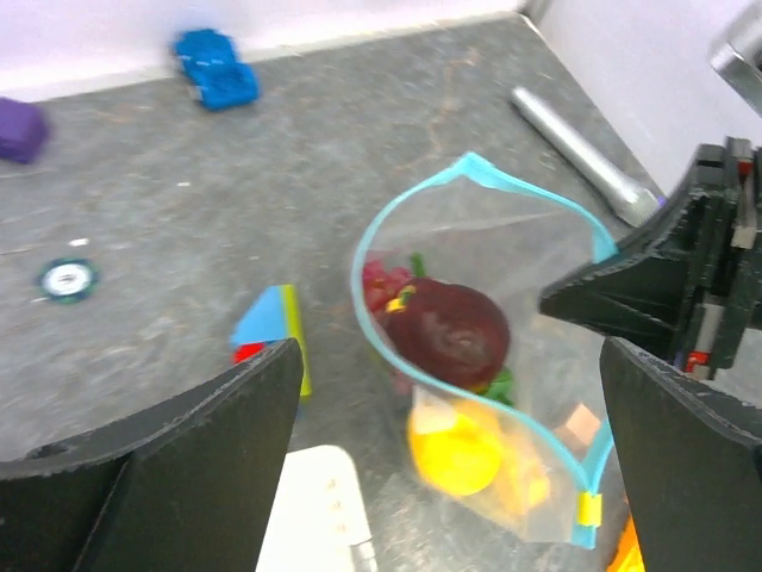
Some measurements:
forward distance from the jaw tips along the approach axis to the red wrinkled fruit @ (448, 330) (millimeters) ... 107
